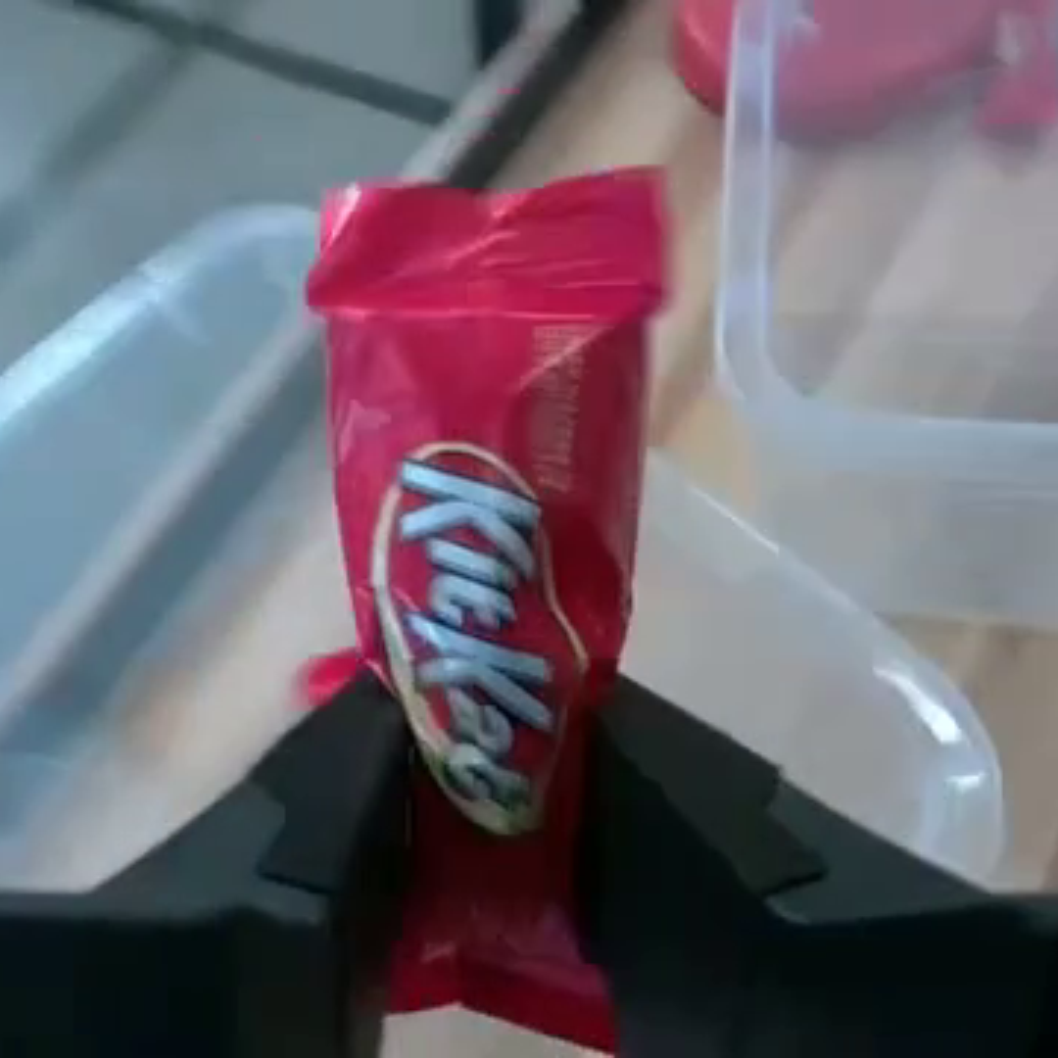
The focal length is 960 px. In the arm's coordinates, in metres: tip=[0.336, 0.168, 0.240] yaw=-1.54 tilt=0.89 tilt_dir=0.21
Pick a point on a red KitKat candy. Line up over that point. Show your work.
Red KitKat candy: at (486, 589)
Where the gripper would land: (497, 703)
Gap right in the picture ≈ 0.003 m
Gap up in the picture ≈ 0.000 m
Picture right, in the arm's axes = (cos(yaw), sin(yaw)) = (cos(-1.54), sin(-1.54)) = (0.031, -1.000)
Picture up, in the arm's axes = (-sin(yaw), cos(yaw)) = (1.000, 0.031)
Move = gap right × picture right + gap up × picture up = 0.003 × (0.031, -1.000) + 0.000 × (1.000, 0.031) = (0.000, -0.003) m
New position = tip + move = (0.336, 0.168) + (0.000, -0.003) = (0.336, 0.165) m
Length of the move = √(0.000² + (-0.003)²) = 0.003 m
Lined up before the move (within 0.02 m)? 0.003 < 0.02, so yes
